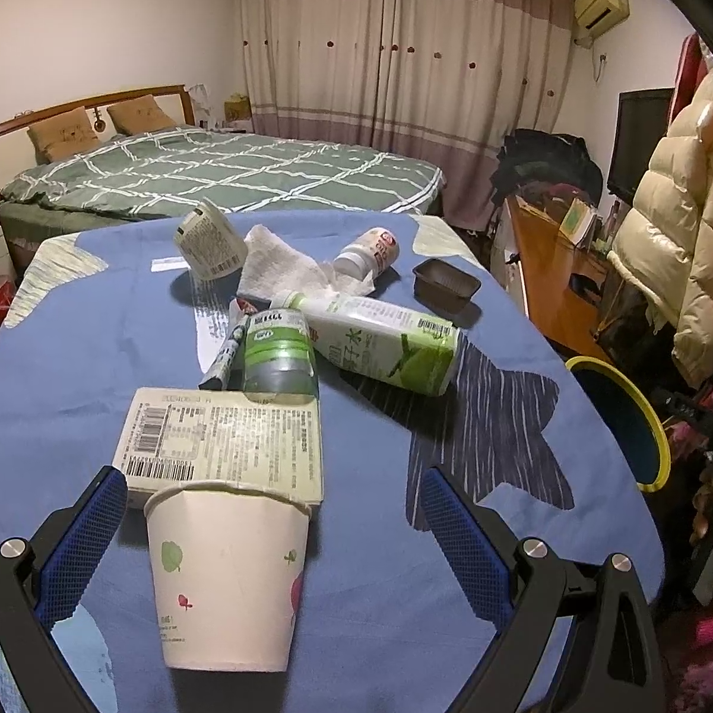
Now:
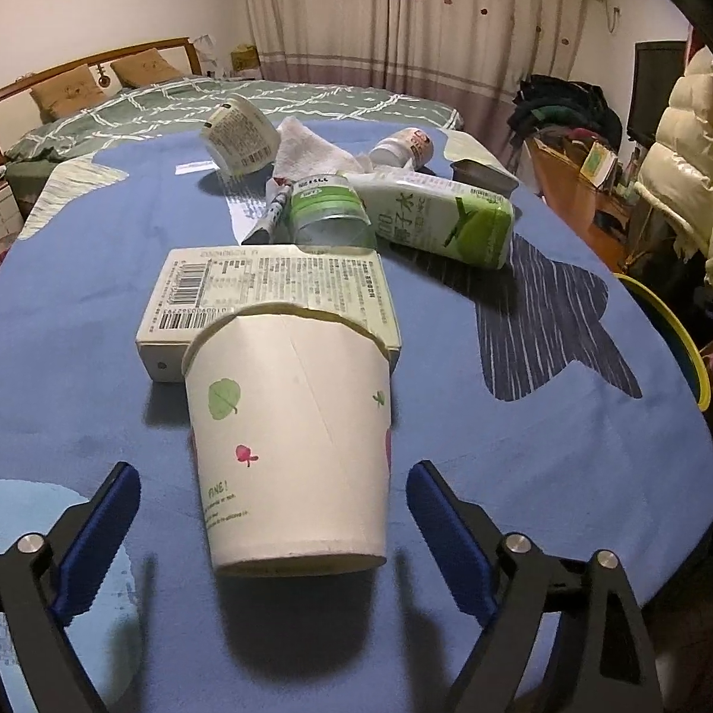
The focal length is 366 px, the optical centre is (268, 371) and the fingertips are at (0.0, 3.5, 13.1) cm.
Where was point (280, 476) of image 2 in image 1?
[206, 620]
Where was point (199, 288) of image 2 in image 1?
[159, 436]
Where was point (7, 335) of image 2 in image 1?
out of view
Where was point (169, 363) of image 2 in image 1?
[135, 500]
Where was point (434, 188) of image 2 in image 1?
[382, 322]
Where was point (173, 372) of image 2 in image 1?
[139, 506]
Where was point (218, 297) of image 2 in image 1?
[174, 448]
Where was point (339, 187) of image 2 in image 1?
[290, 328]
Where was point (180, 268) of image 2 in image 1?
[144, 412]
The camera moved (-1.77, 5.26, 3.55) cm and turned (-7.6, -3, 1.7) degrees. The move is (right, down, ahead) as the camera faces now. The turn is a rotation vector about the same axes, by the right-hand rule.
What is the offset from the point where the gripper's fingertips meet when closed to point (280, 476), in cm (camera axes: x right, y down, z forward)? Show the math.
Match in image 1: (206, 620)
Lens distortion: too large to triangulate
Depth ≈ 9.3 cm
Right of the camera = (x − centre x) × depth ÷ focal length = (280 − 268) × 9.3 ÷ 366 = 0.3 cm
Down from the camera = (y − centre y) × depth ÷ focal length = (476 − 371) × 9.3 ÷ 366 = 2.7 cm
Offset = (right, down, depth) − fingertips = (0.3, 2.7, 9.3) − (0.0, 3.5, 13.1) = (0.3, -0.8, -3.8) cm
Is that point where the fingertips would close? maybe
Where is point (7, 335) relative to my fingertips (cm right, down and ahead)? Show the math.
Match in image 1: out of view, so can't triangulate
Depth ≈ 20.9 cm
Right of the camera ≈ -18.4 cm
Down from the camera ≈ -2.6 cm
Offset = (right, down, depth) − fingertips = (-18.4, -2.6, 20.9) − (0.0, 3.5, 13.1) = (-18.4, -6.1, 7.8) cm
Is that point where the fingertips would close? no
